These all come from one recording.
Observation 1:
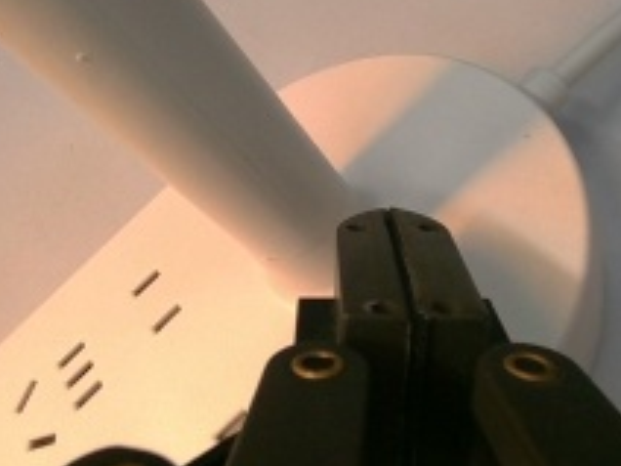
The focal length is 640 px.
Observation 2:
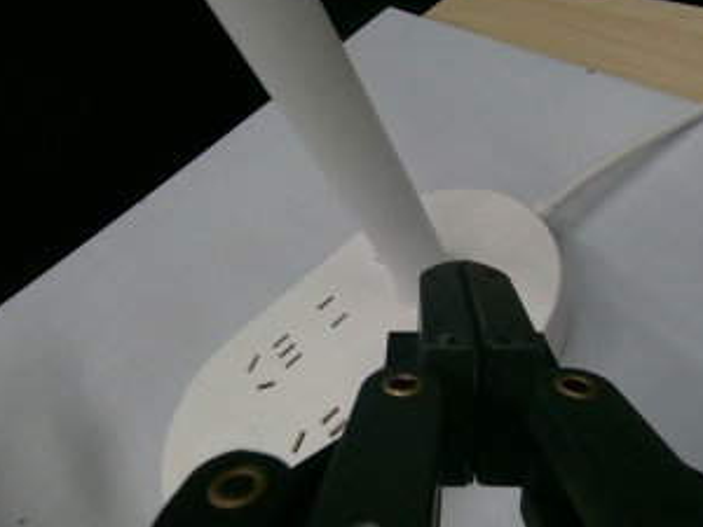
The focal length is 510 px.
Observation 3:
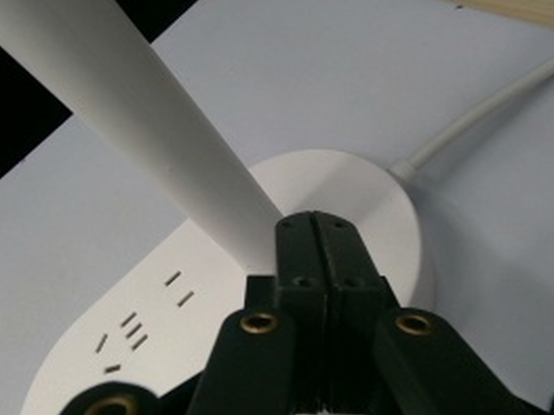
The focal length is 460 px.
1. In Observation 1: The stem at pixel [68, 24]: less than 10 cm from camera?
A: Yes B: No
A
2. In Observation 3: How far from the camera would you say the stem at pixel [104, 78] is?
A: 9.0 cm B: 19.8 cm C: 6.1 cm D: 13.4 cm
A
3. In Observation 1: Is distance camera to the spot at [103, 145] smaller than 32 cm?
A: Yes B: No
A
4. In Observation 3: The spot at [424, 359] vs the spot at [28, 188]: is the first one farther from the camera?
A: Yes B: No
B
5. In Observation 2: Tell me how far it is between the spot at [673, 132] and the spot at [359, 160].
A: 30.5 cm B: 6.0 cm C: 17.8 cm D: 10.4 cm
C
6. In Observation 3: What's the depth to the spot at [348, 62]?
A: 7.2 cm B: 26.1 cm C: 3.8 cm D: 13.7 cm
B
